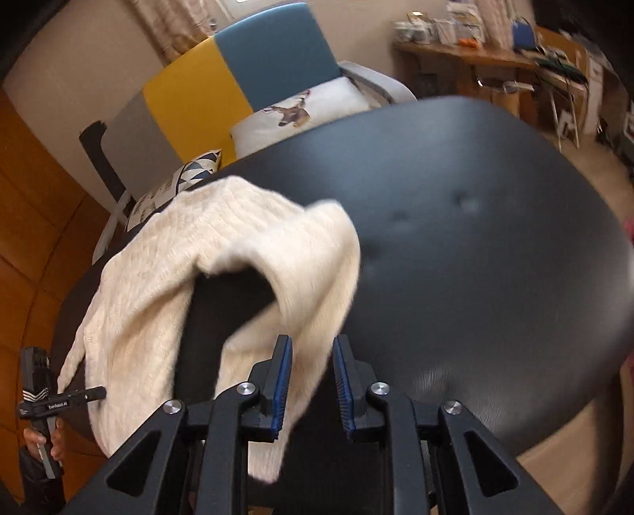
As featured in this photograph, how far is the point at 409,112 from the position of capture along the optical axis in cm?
30.9

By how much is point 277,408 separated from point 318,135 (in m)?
0.397

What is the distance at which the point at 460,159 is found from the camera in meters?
0.228

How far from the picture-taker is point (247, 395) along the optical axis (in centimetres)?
7.3

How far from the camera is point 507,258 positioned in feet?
0.522

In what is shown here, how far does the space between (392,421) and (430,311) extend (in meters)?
0.128

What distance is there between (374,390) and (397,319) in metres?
0.110

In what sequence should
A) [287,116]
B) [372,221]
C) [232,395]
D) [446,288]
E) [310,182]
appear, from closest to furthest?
[232,395] → [446,288] → [372,221] → [310,182] → [287,116]

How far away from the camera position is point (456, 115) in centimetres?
27.0

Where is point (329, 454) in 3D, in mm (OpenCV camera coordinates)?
(13, 130, 143)

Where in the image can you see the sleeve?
(305, 277)

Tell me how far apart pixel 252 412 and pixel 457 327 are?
0.153m

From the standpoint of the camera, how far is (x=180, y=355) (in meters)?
0.231

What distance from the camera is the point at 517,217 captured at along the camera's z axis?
169mm

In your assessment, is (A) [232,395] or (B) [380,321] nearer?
(A) [232,395]

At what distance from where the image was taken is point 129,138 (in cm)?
77.4

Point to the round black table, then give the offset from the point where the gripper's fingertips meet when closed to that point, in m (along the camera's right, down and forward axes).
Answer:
(495, 246), offset (0.159, -0.063, 0.039)

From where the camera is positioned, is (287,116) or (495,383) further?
(287,116)

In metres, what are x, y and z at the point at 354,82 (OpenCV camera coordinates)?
(0.134, -0.615, 0.589)
